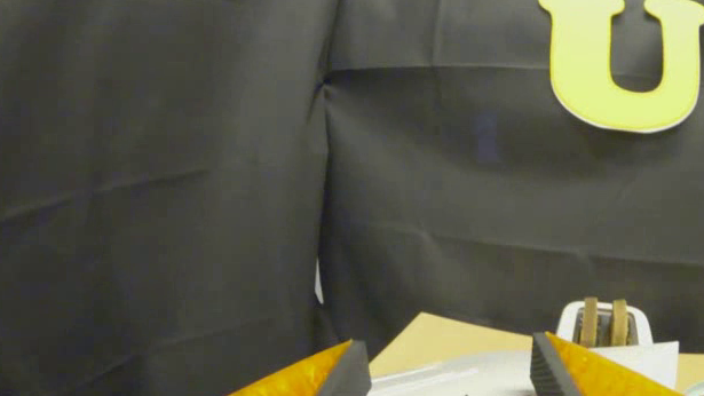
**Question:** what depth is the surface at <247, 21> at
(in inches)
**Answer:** 28.4

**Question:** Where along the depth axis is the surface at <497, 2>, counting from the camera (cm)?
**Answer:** 63.3

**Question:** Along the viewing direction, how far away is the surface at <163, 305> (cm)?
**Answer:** 70.2

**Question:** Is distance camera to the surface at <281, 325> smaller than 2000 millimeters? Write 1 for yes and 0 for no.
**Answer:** 1

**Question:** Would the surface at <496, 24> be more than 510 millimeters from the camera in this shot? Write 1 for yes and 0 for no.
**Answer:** 1

